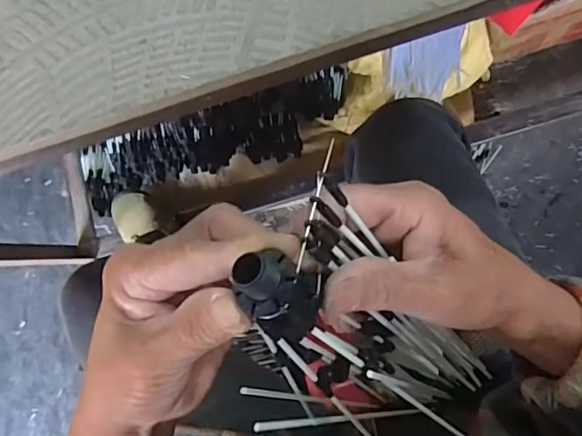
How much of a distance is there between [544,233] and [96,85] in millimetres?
950

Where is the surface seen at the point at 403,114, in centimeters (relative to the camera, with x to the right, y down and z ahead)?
(10.5, -9.6, 48.7)

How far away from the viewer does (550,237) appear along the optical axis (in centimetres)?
102.9

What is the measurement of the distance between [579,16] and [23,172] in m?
1.21

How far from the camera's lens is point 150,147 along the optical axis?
0.79 m

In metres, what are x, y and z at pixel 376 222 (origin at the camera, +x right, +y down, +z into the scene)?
(0.036, 0.002, 0.222)

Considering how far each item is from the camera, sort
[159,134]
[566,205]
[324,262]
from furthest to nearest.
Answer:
[566,205] > [159,134] > [324,262]

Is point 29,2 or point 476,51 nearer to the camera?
point 29,2

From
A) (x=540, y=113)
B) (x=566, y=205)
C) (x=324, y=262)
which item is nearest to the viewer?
(x=324, y=262)

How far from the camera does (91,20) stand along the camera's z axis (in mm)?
322

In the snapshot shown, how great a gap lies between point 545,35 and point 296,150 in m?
0.52

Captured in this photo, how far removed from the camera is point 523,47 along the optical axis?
1.01 metres

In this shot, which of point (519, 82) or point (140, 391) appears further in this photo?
point (519, 82)

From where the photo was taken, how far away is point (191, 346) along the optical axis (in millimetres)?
207

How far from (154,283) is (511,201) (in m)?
0.97

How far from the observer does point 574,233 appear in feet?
3.35

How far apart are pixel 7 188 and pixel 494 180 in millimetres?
1074

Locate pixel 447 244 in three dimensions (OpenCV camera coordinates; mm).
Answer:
(65, 11, 221)

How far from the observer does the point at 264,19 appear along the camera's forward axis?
12.00 inches

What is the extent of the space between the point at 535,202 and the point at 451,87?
1.017 ft

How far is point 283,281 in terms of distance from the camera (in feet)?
0.60

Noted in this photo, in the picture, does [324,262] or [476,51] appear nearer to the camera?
[324,262]

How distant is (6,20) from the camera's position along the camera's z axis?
0.33 m
